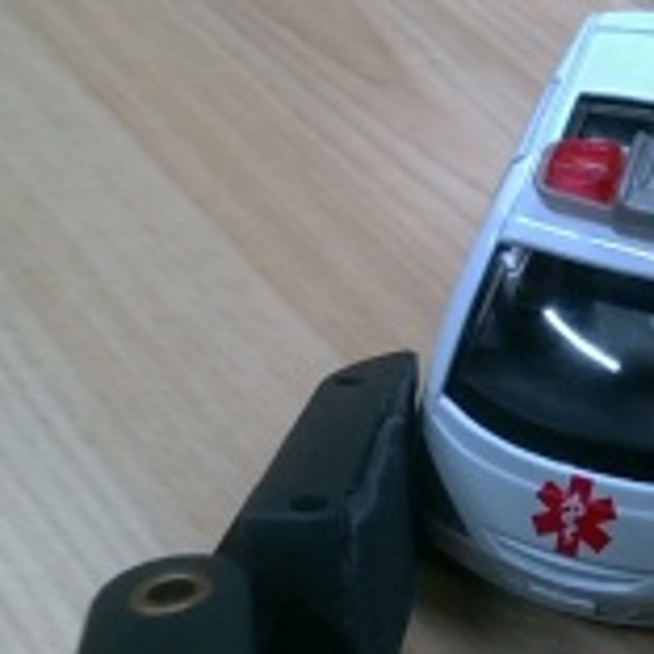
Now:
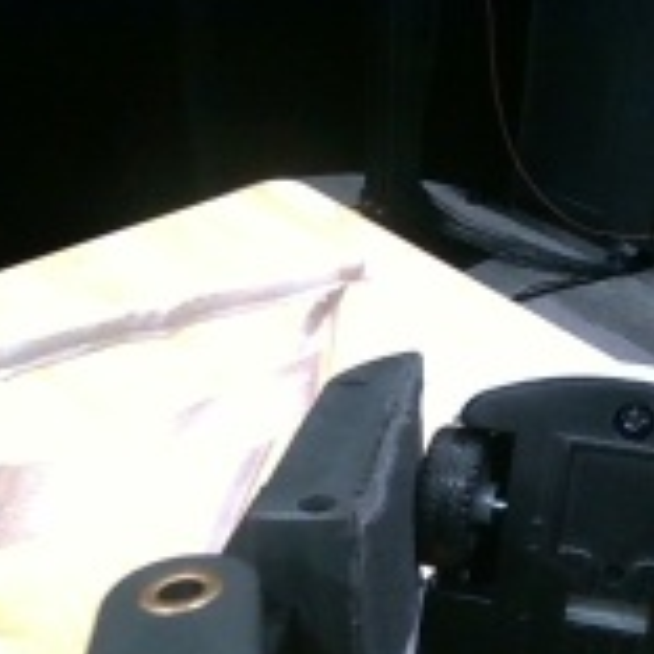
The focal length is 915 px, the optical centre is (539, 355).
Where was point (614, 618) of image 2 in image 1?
moved
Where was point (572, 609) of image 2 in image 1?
moved
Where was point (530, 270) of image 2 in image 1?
out of view
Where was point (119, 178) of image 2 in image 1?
out of view
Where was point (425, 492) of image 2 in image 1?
on the gripper
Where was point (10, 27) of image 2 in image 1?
out of view
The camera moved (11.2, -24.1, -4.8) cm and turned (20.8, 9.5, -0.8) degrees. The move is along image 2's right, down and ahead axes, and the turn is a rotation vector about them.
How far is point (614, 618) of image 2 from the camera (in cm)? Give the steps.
Match in image 1: it moved, so can't triangulate
Estimated depth: about 9.5 cm
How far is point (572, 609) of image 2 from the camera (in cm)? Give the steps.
Match in image 1: it moved, so can't triangulate
Estimated depth: about 9.5 cm
